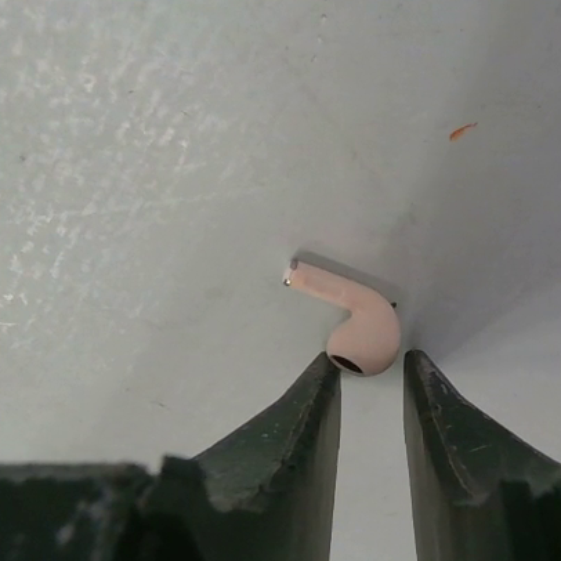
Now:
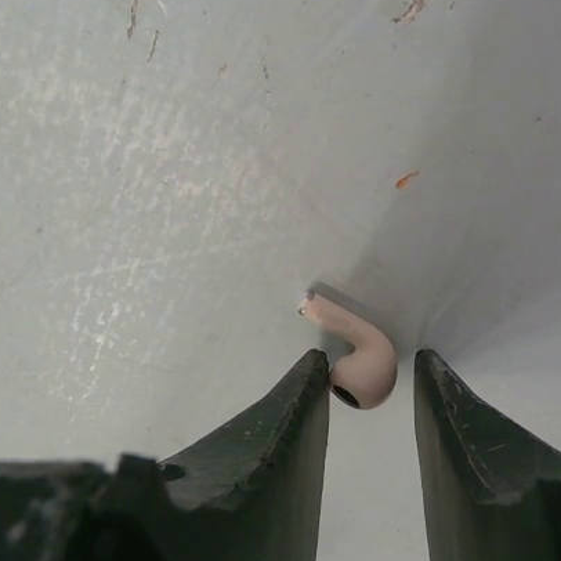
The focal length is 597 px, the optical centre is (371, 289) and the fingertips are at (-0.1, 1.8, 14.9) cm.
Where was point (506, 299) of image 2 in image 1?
[535, 268]
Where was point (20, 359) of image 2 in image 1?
out of view
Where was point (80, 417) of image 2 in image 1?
[49, 374]
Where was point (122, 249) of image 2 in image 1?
[123, 187]
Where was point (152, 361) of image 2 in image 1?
[142, 315]
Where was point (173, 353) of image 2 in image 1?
[168, 307]
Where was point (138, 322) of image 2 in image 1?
[132, 271]
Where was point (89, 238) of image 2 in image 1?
[83, 171]
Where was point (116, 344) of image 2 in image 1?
[102, 295]
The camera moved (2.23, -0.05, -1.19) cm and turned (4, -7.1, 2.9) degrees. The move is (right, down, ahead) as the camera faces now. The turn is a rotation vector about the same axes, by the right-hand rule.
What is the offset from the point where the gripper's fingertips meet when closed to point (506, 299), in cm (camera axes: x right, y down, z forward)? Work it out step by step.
Match in image 1: (535, 268)
Lens distortion: small
Corrected for the turn = (535, 268) rotated by (-4, 7.1, -2.9) degrees = (617, 299)
Parallax in x = 617 − 506 = 111 px
Pixels from centre = 617 − 371 = 246 px
Depth = (focal length × move right − pixels from centre × move ahead) ÷ parallax = (597 × 2.23 − 246 × (-1.19)) ÷ 111 = (1331.31 − (-292.74)) ÷ 111 = 1624.05 ÷ 111 = 14.6 cm
Right of the camera = (x − centre x) × depth ÷ focal length = (506 − 371) × 14.6 ÷ 597 = 3.3 cm
Down from the camera = (y − centre y) × depth ÷ focal length = (299 − 289) × 14.6 ÷ 597 = 0.2 cm
From the fingertips = (right, down, depth) − fingertips = (3.3, 0.2, 14.6) − (-0.1, 1.8, 14.9) = (3.4, -1.6, -0.3) cm
Between the fingers? maybe
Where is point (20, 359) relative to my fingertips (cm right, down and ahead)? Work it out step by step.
Match in image 1: out of view, so can't triangulate
Depth by eye ≈ 16.1 cm
Right of the camera = (x − centre x) × depth ÷ focal length = (20 − 371) × 16.1 ÷ 597 = -9.5 cm
Down from the camera = (y − centre y) × depth ÷ focal length = (359 − 289) × 16.1 ÷ 597 = 1.9 cm
From the fingertips = (right, down, depth) − fingertips = (-9.5, 1.9, 16.1) − (-0.1, 1.8, 14.9) = (-9.4, 0.1, 1.2) cm
Between the fingers? no
